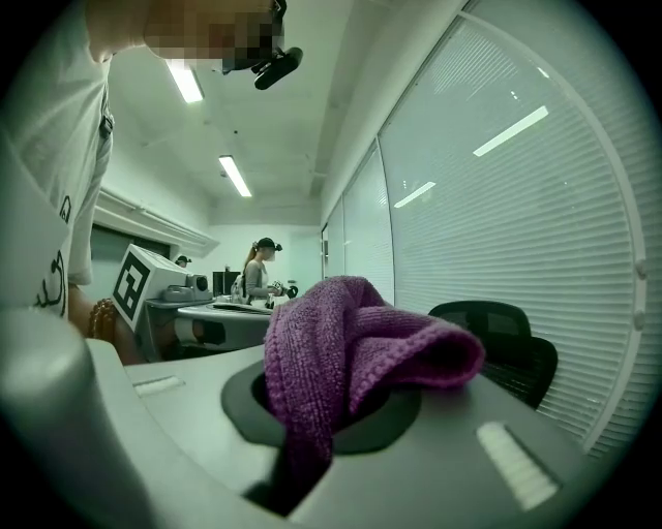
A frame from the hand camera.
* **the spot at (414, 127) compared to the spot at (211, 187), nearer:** the spot at (414, 127)
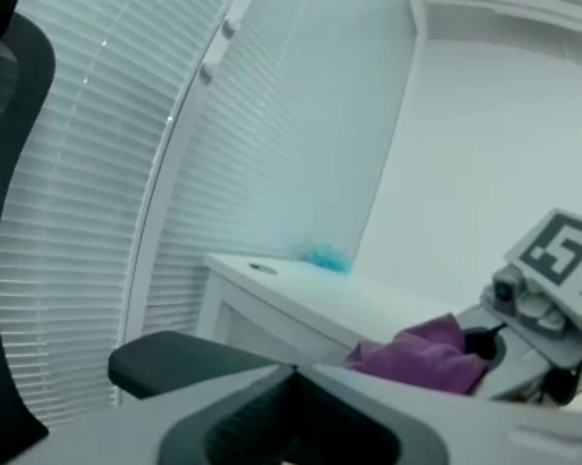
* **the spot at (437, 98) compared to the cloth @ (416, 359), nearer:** the cloth @ (416, 359)
